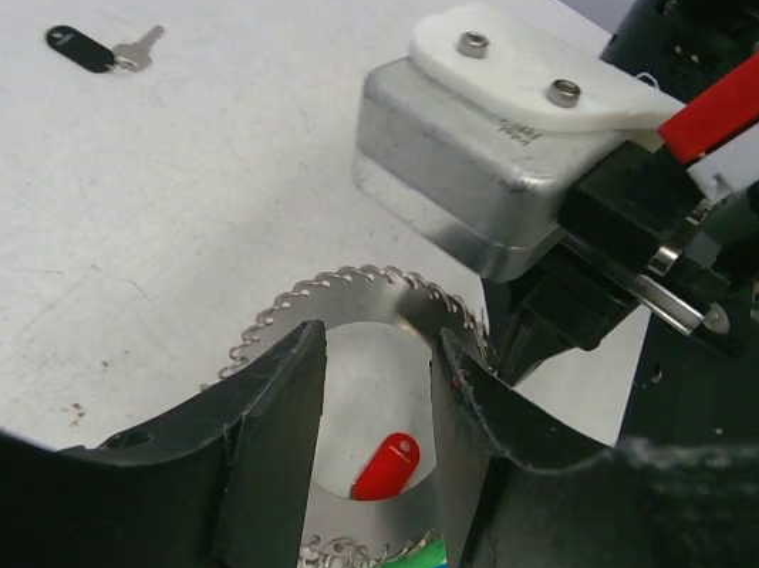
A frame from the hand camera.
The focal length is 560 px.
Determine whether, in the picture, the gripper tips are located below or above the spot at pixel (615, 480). above
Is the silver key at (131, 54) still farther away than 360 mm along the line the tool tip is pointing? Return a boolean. false
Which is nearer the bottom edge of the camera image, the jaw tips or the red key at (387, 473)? the red key at (387, 473)
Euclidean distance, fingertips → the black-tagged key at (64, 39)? 359 mm
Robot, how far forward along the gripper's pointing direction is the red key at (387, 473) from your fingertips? 22 mm
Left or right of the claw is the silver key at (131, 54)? left
